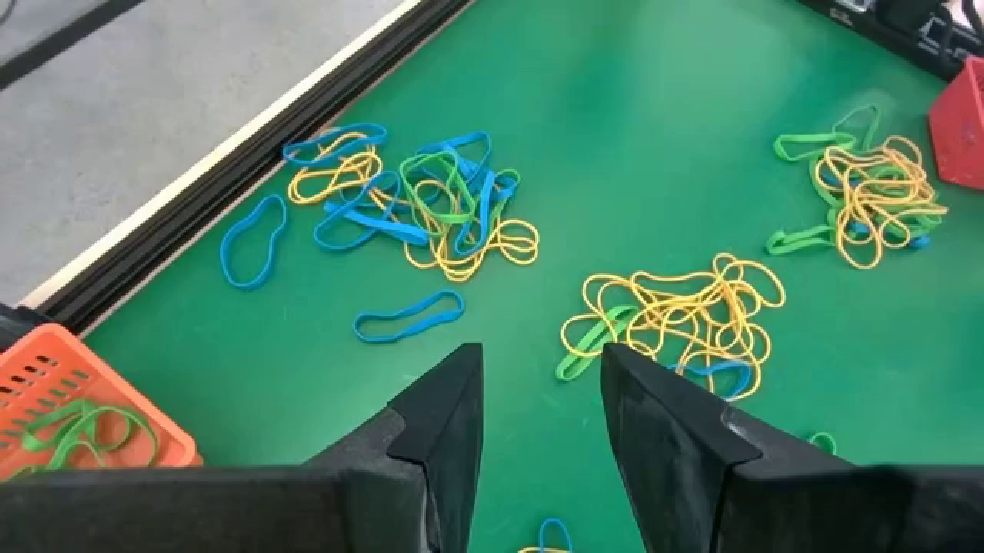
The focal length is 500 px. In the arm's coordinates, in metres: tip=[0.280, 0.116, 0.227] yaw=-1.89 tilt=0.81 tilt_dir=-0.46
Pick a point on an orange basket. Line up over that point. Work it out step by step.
Orange basket: at (77, 415)
Going straight down, the gripper lands at: (462, 467)
Error right in the picture ≈ -0.229 m
Error up in the picture ≈ 0.026 m
Picture right, in the arm's axes = (cos(yaw), sin(yaw)) = (cos(-1.89), sin(-1.89)) = (-0.314, -0.949)
Picture up, in the arm's axes = (-sin(yaw), cos(yaw)) = (0.949, -0.314)
Move = error right × picture right + error up × picture up = -0.229 × (-0.314, -0.949) + 0.026 × (0.949, -0.314) = (0.097, 0.209) m
Target = tip + move = (0.280, 0.116) + (0.097, 0.209) = (0.377, 0.325) m
Distance to move = √(0.097² + 0.209²) = 0.230 m
Lined up to begin with (within 0.02 m)? 0.230 ≥ 0.02, so no
